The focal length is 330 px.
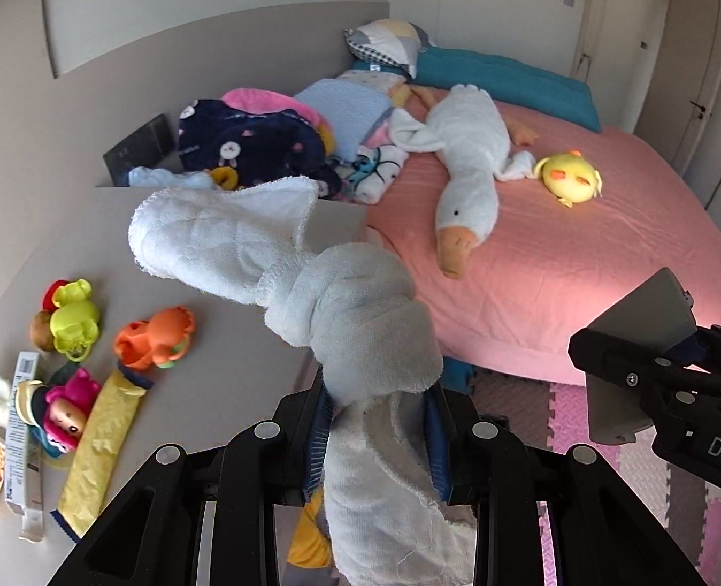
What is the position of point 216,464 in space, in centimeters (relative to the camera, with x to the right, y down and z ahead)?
(-3.7, 4.3, 7.0)

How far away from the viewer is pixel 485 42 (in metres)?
1.933

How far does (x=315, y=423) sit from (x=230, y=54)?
91.4 centimetres

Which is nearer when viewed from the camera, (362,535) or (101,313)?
(362,535)

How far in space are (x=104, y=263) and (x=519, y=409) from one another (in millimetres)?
1072

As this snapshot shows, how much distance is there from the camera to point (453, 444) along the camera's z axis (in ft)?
0.239

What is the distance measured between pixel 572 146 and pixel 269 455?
1539 millimetres

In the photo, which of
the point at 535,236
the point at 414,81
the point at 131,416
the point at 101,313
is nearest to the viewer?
the point at 131,416

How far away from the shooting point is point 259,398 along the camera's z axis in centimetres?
20.5

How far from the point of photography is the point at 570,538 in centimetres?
4.3

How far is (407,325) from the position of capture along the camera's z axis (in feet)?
0.307

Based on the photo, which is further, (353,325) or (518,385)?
(518,385)

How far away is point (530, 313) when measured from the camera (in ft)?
2.428

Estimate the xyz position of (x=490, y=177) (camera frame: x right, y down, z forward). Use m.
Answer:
(0.317, -0.284, 0.732)

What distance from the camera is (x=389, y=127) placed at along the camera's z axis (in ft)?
2.849

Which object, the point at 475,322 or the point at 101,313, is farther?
the point at 475,322

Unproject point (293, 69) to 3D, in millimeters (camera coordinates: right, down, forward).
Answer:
(-249, -799, 974)

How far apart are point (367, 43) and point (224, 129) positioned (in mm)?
1249

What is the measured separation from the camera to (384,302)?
0.318 feet

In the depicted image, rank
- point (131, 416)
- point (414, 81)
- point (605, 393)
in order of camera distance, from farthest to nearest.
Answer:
1. point (414, 81)
2. point (131, 416)
3. point (605, 393)

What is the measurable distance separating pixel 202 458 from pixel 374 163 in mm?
808

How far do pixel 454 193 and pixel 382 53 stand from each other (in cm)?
116.3

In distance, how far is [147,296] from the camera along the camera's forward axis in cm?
26.0
